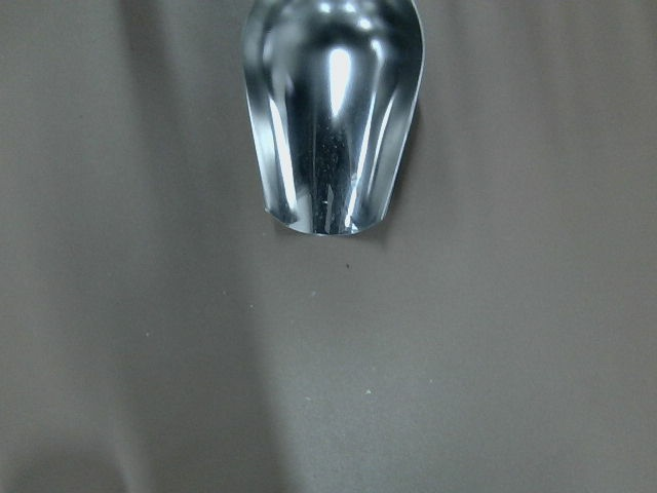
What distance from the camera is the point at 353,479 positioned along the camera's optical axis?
300 millimetres

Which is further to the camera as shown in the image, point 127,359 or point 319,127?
point 127,359

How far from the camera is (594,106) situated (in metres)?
0.29

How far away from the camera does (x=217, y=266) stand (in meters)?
0.30

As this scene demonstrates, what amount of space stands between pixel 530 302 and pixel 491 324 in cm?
2.8

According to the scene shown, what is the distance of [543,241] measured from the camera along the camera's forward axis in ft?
0.97

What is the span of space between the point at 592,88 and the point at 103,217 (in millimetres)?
314

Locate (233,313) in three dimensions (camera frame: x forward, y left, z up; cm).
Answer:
(29.7, 6.0, -4.3)

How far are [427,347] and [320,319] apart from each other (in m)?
0.07

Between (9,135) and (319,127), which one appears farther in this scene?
(9,135)

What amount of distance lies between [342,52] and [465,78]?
0.08 meters

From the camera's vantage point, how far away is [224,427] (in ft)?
0.98

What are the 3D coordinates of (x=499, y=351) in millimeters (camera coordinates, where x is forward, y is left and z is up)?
(299, -107, -67)

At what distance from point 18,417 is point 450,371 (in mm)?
273

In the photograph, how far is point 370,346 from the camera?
29.8 cm

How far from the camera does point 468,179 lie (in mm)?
295

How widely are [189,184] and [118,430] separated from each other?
16.1cm

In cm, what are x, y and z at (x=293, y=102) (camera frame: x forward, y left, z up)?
(26.8, 2.1, 8.0)

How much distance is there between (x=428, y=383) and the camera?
29.9cm

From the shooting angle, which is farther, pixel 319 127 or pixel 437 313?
pixel 437 313

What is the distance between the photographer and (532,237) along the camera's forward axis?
29.7 cm
